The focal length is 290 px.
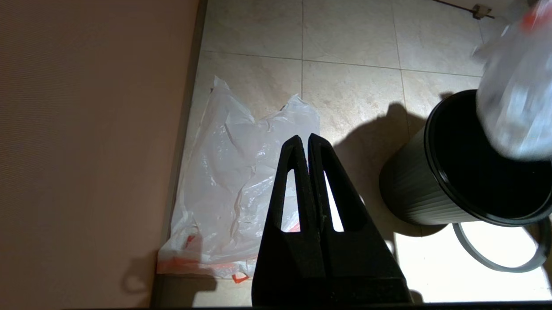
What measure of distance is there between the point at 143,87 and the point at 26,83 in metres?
0.220

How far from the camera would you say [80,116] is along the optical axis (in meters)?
0.274

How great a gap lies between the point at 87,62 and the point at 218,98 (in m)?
0.350

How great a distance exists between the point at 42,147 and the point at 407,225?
2.419 ft

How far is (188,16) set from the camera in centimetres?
68.0

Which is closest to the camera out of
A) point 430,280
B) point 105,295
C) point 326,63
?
point 105,295

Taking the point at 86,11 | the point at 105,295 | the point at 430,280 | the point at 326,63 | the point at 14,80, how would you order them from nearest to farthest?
the point at 14,80 → the point at 86,11 → the point at 105,295 → the point at 430,280 → the point at 326,63

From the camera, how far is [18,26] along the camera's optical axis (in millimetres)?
201

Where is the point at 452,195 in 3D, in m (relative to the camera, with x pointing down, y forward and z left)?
(0.066, 0.470, -0.287)

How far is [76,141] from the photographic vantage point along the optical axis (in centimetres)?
27.0

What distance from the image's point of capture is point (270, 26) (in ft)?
2.924

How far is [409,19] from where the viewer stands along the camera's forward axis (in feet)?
3.182

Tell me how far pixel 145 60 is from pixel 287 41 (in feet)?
1.786

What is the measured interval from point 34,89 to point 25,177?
66mm

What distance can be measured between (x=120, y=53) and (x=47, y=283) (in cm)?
25.2

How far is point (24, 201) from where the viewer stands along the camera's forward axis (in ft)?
0.711

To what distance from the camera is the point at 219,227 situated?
0.540 metres

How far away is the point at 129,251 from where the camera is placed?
41.5 cm

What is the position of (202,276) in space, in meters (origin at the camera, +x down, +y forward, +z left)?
(0.268, 0.635, 0.164)

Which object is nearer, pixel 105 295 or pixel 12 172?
pixel 12 172

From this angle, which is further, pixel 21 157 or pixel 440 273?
pixel 440 273

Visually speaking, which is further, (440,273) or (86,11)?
(440,273)

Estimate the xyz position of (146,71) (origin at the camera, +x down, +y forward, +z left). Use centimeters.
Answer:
(-12.4, 43.4, 19.4)
